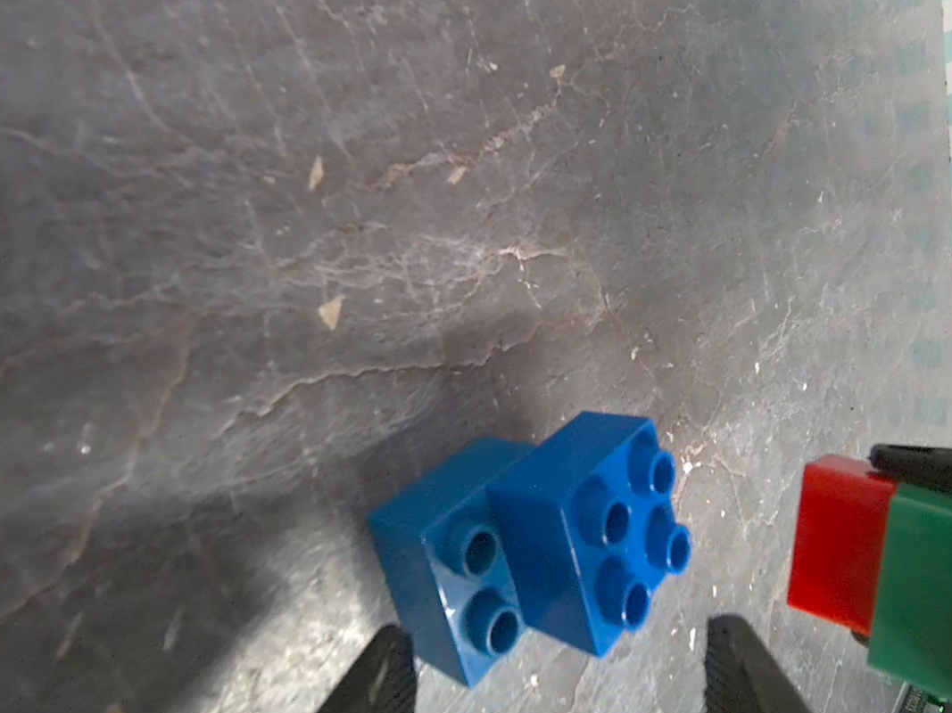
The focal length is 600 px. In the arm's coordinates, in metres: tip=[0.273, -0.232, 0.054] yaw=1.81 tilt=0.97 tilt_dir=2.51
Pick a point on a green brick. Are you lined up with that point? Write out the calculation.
Green brick: at (945, 544)
Where the gripper would land, going straight down: (462, 617)
Offset right in the picture ≈ 0.065 m
Offset up in the picture ≈ 0.011 m
Picture right, in the arm's axes = (cos(yaw), sin(yaw)) = (cos(1.81), sin(1.81)) = (-0.237, 0.972)
Picture up, in the arm's axes = (-sin(yaw), cos(yaw)) = (-0.972, -0.237)
Move = offset right · picture right + offset up · picture up = 0.065 · (-0.237, 0.972) + 0.011 · (-0.972, -0.237) = (-0.026, 0.061) m
Target = tip + move = (0.273, -0.232) + (-0.026, 0.061) = (0.247, -0.171) m
Length of the move = √((-0.026)² + 0.061²) = 0.066 m
Lined up (within 0.02 m)? 0.066 ≥ 0.02, so no
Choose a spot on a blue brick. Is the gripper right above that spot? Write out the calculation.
Blue brick: at (593, 540)
Where the gripper would land, going straight down: (462, 617)
Offset right in the picture ≈ 0.017 m
Offset up in the picture ≈ 0.012 m
Picture right, in the arm's axes = (cos(yaw), sin(yaw)) = (cos(1.81), sin(1.81)) = (-0.237, 0.972)
Picture up, in the arm's axes = (-sin(yaw), cos(yaw)) = (-0.972, -0.237)
Move = offset right · picture right + offset up · picture up = 0.017 · (-0.237, 0.972) + 0.012 · (-0.972, -0.237) = (-0.016, 0.014) m
Target = tip + move = (0.273, -0.232) + (-0.016, 0.014) = (0.257, -0.218) m
Length of the move = √((-0.016)² + 0.014²) = 0.021 m
Lined up (within 0.02 m)? 0.021 ≥ 0.02, so no
